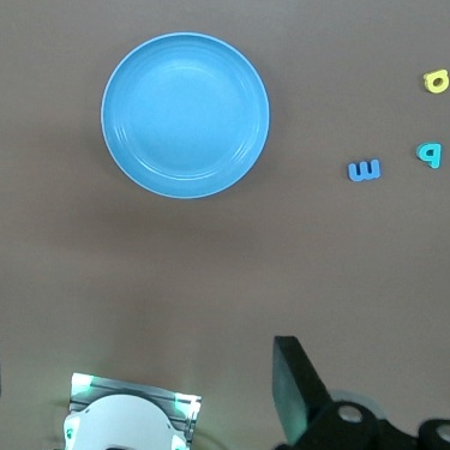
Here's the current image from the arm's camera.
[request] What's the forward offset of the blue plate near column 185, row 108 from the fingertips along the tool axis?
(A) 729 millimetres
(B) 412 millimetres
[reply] (B) 412 millimetres
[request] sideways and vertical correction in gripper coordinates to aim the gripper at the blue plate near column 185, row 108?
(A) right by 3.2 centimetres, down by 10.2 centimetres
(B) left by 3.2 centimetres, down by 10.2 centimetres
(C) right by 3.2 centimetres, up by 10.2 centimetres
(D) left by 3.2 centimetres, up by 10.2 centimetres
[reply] (C) right by 3.2 centimetres, up by 10.2 centimetres
